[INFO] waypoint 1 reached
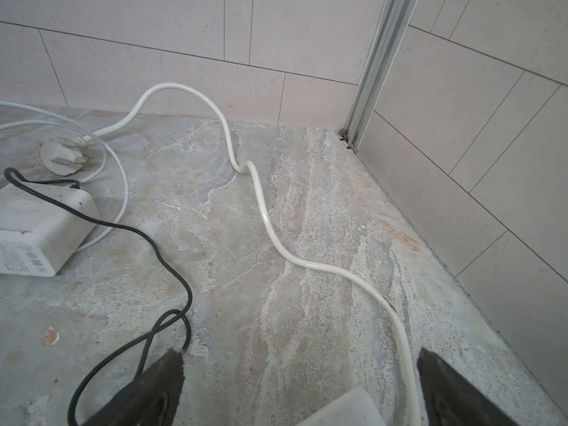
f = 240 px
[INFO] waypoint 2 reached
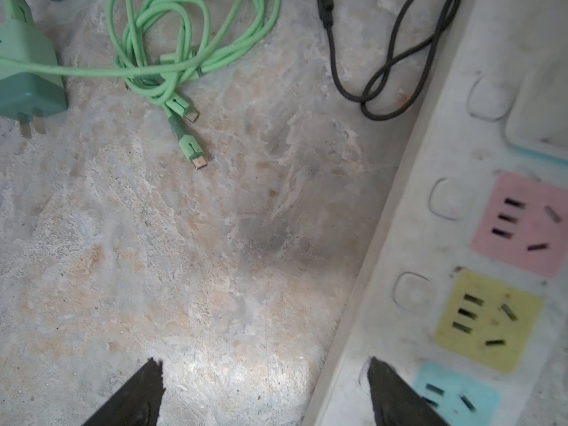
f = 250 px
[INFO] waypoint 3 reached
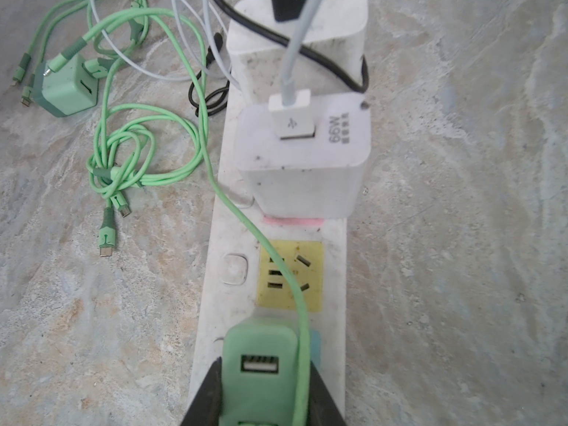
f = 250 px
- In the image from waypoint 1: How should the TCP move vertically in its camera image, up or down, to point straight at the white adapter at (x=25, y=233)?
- Aiming the end effector at the white adapter at (x=25, y=233) requires, in the camera image, a move up.
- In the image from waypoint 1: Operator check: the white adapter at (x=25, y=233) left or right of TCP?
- Measured against the claw, the white adapter at (x=25, y=233) lies left.
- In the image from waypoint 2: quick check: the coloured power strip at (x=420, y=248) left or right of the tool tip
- To reach the coloured power strip at (x=420, y=248), the hand has to go right.
